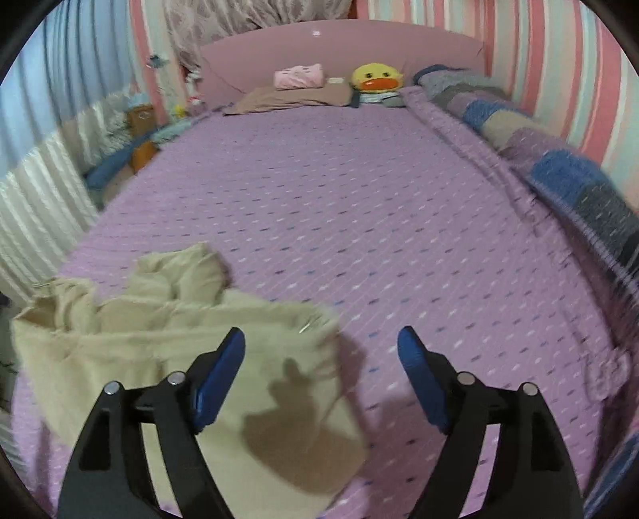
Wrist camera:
In this picture, how far from the camera is the yellow duck plush at pixel (378, 80)?
About 39.4 inches from the camera.
Let me know the depth of the pink folded cloth at pixel (299, 76).
Maybe 42.5 inches.
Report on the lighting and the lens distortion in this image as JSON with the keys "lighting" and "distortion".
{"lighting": "bright enough to see clearly, with gripper shadows on the cloth", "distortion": "wide-angle, with dark curved corners"}
Which is farther out, the brownish pillow at pixel (295, 98) or the spot at pixel (145, 170)?
I think the brownish pillow at pixel (295, 98).
Of the spot at pixel (373, 315) and the spot at pixel (281, 453), which lies nearer to the camera?
It looks like the spot at pixel (281, 453) is nearer.
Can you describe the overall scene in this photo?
A bed with a patterned purple sheet and a pinkish headboard fills most of the view, with a cream-colored cloth bunched up near the front. A yellow duck plush and some folded items sit by the headboard, and striped blankets lie along the right side. Two dark gripper fingers with blue pads reach in from the bottom.
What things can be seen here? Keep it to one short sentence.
A bed with a purple sheet, a cream cloth, a yellow duck plush, a brownish pillow, a pink folded cloth, striped blankets, curtains and a gripper.
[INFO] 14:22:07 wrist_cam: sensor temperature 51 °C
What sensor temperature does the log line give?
51 °C
